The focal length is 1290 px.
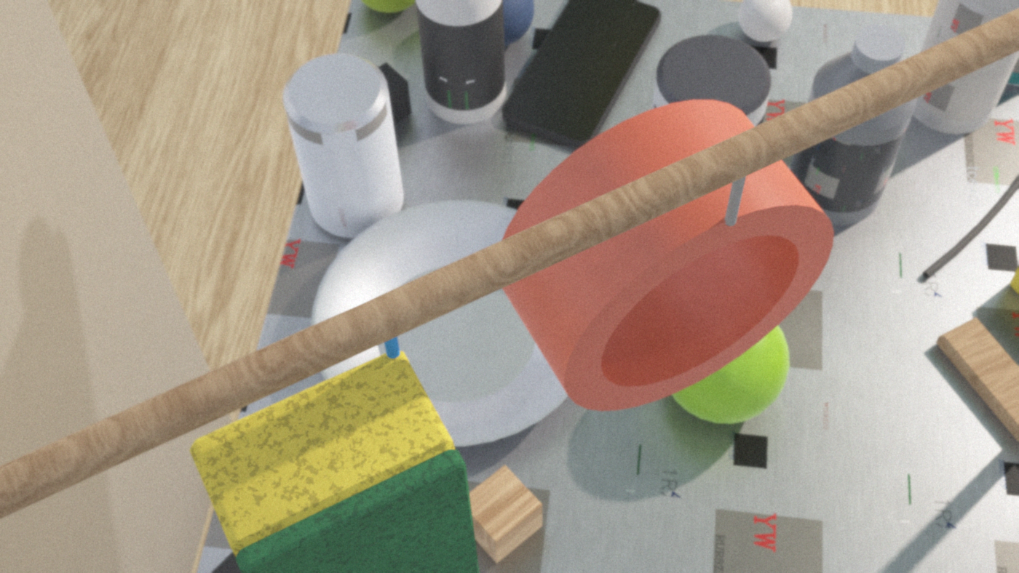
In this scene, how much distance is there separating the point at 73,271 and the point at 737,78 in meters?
0.714

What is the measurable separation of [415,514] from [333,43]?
1.954 meters

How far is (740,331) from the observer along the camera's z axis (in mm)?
461

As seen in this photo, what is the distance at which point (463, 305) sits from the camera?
33.7cm

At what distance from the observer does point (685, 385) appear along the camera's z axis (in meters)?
0.469

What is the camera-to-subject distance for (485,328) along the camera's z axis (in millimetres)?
855

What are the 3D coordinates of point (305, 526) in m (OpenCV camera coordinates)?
(-0.051, 0.060, 0.323)

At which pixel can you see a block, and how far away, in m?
(504, 513), 0.752 m

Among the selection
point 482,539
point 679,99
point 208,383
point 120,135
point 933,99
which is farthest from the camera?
point 120,135

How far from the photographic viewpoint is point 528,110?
3.117 feet

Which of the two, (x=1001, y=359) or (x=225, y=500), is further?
(x=1001, y=359)

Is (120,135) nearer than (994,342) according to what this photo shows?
No

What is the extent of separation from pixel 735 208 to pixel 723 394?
0.405m

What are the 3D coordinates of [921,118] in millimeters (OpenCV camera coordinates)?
(301, -123, 945)

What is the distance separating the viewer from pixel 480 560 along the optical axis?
2.537ft

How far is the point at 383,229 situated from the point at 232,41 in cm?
145.2

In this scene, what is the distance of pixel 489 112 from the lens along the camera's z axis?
95.3 cm

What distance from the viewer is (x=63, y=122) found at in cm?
119.4

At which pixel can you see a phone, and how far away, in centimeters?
(581, 69), 97.1 centimeters
